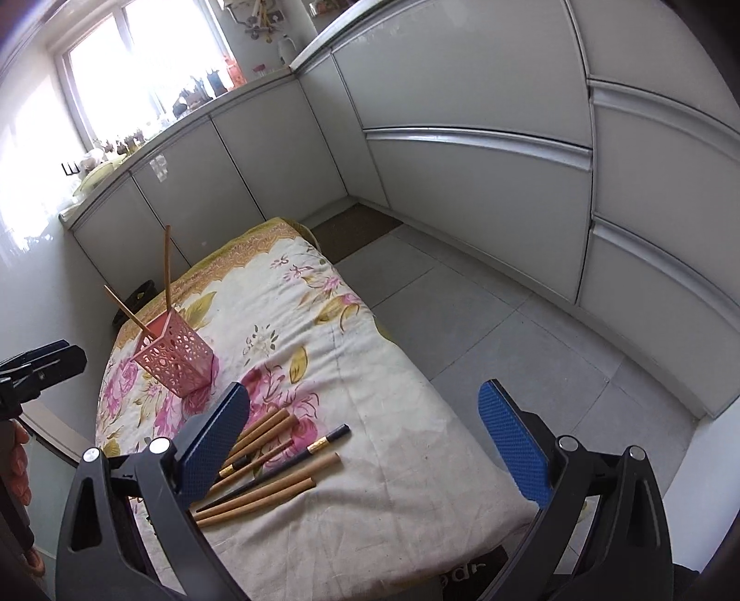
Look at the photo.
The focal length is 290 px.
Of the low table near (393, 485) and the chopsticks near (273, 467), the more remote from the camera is the chopsticks.
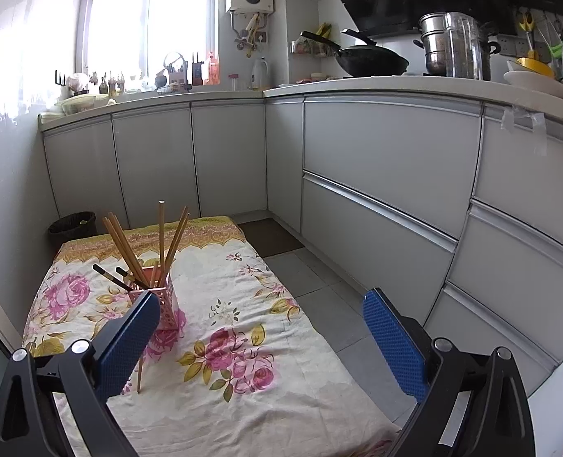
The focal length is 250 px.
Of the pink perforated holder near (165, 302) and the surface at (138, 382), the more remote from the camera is the pink perforated holder near (165, 302).
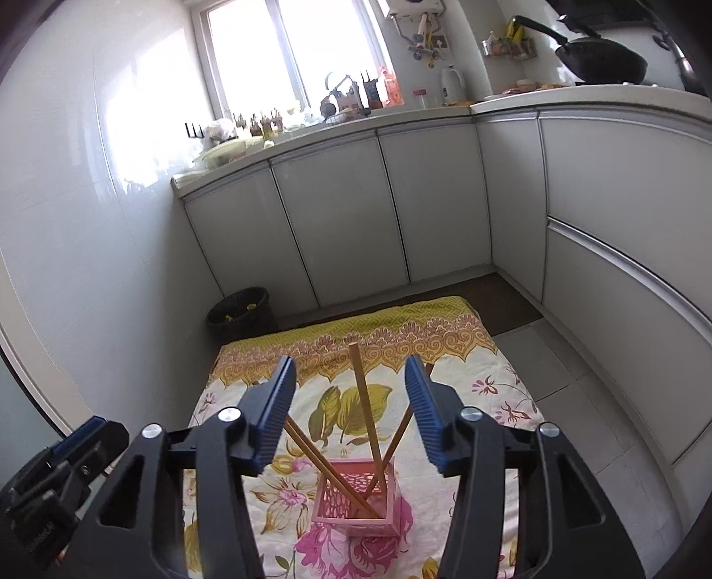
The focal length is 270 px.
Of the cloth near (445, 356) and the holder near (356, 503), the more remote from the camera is the cloth.
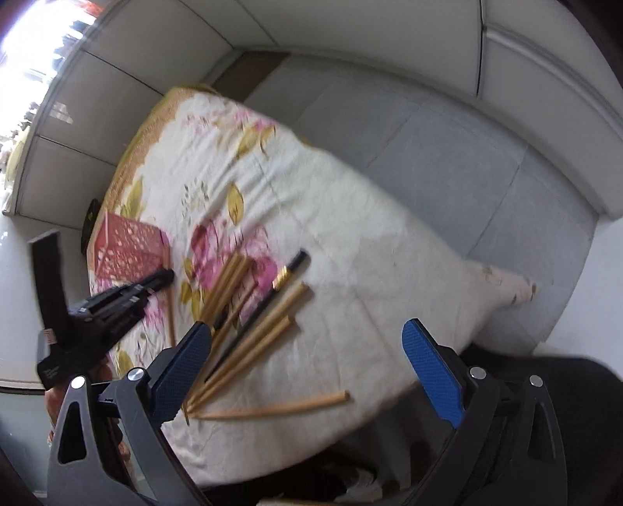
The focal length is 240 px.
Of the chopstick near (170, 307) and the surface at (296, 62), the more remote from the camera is the surface at (296, 62).
